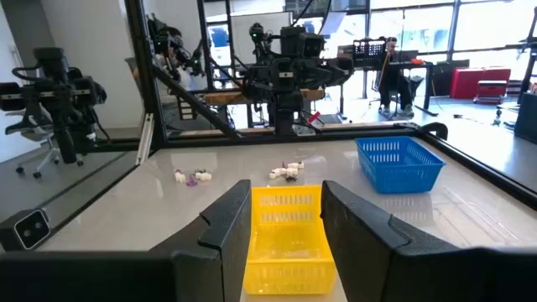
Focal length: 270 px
Which direction, left or right, aligns the end effector with the blue basket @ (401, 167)? Return JSON. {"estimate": "right"}
Depth reading at the blue basket? Measure in millimetres. Return JSON. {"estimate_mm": 435}
